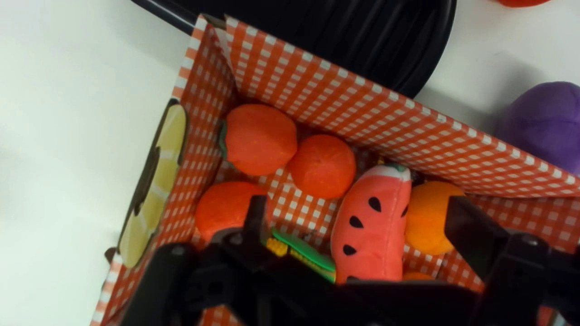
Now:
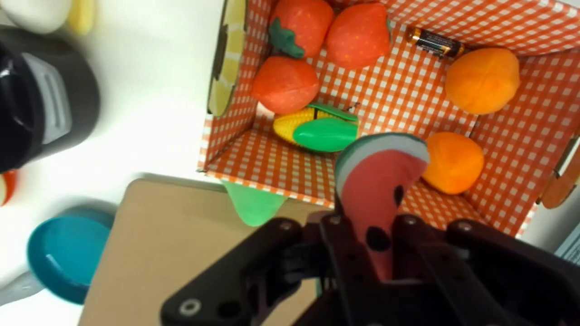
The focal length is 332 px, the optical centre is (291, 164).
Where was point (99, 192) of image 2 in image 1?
out of view
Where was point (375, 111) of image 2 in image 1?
hidden
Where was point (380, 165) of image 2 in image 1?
moved
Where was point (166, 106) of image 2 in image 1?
[3, 233]
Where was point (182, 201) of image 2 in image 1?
out of view
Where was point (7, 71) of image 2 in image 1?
out of view
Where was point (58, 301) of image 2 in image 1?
out of view
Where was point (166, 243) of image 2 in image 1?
out of view
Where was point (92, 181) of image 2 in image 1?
out of view
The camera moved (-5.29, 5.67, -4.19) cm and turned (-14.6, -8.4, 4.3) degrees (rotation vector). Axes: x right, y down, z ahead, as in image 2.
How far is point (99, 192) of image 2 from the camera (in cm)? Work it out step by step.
Match in image 1: out of view, so can't triangulate
Depth by eye ≈ 36.2 cm
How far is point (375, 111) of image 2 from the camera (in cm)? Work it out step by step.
Match in image 1: hidden, so can't triangulate
Depth by eye ≈ 32.6 cm
